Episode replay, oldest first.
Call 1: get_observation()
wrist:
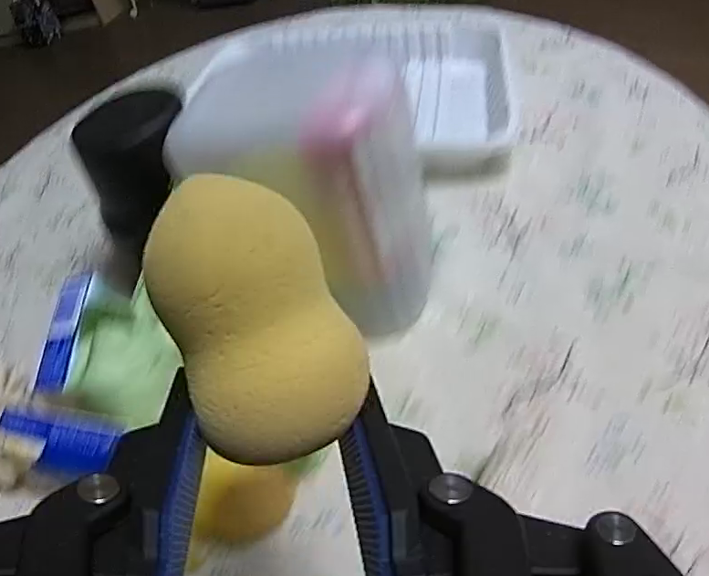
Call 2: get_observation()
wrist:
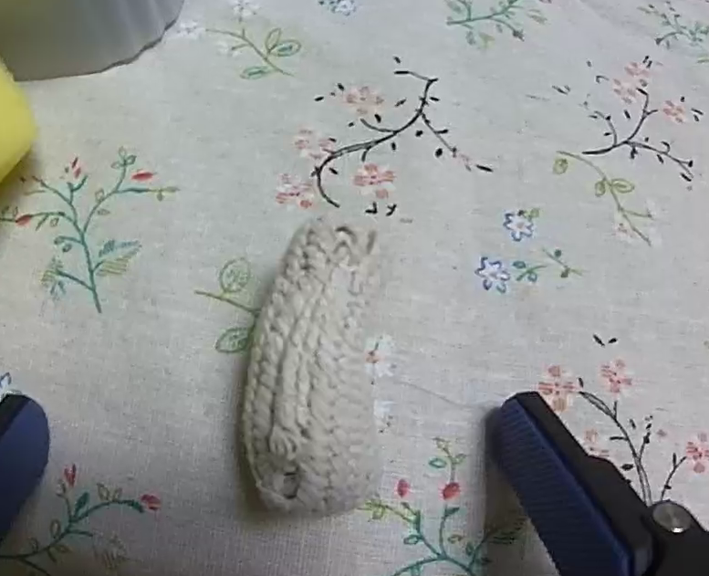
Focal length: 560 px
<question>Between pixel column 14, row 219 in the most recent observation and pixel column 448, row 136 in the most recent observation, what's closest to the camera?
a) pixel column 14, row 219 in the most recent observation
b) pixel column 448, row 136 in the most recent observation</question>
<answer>a</answer>
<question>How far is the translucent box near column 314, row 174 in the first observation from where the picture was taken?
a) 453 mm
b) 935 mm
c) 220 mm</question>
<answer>c</answer>
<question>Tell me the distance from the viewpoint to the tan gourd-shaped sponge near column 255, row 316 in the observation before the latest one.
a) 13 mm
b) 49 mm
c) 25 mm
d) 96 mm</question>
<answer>d</answer>
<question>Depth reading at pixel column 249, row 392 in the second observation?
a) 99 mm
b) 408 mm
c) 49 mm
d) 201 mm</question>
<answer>a</answer>
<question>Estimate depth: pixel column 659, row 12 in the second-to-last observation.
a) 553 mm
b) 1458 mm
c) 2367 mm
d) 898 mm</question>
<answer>b</answer>
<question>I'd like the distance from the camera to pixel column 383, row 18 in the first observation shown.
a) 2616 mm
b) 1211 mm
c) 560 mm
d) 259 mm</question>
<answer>c</answer>
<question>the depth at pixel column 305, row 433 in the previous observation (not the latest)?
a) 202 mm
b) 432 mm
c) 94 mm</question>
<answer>c</answer>
